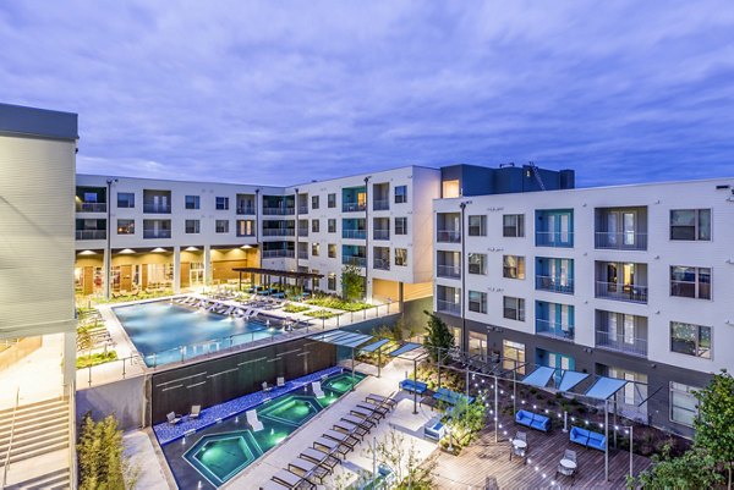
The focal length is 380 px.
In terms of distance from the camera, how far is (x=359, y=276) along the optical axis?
1204 inches

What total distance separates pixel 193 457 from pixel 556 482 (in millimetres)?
12344

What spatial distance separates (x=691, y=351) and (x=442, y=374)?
35.4 ft

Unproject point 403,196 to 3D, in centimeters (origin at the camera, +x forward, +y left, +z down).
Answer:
(2805, -265, -359)

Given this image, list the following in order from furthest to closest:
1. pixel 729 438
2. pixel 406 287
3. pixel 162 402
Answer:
pixel 406 287 > pixel 162 402 > pixel 729 438

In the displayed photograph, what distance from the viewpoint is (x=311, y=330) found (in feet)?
74.0

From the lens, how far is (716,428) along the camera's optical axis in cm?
1038

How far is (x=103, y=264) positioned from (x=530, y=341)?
34.3 m

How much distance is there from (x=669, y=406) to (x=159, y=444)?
66.0ft

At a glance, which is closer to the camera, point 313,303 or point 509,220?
point 509,220

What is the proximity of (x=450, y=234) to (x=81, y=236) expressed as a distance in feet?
97.2

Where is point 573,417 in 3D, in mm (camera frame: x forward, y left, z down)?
(15961, -8608, 7203)

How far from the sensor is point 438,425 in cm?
1490

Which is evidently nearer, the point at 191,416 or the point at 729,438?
the point at 729,438

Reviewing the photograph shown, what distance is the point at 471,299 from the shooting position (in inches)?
921

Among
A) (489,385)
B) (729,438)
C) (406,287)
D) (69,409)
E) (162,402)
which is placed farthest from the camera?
(406,287)

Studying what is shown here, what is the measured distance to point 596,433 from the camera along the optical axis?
14227 millimetres

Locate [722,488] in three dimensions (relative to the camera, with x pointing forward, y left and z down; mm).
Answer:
(11266, -10475, 7175)

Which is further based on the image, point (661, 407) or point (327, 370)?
point (327, 370)

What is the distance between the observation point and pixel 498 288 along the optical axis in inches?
861

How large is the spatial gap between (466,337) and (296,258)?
21493mm

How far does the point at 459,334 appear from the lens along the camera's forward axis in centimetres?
2408

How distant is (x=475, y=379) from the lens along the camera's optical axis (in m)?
20.0
